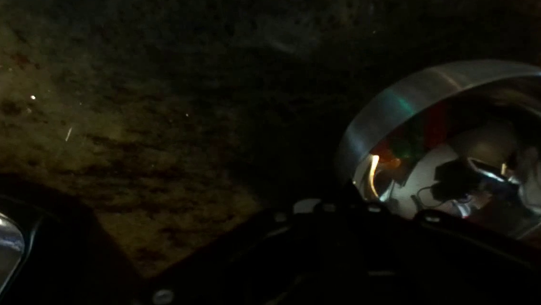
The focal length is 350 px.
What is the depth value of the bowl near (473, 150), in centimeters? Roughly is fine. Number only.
18
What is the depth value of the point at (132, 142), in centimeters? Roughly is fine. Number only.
24
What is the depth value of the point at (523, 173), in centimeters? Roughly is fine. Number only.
18
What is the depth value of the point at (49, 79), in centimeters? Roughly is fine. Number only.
21
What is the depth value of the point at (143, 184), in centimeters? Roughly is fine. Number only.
26
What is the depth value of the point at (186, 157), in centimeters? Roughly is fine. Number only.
25
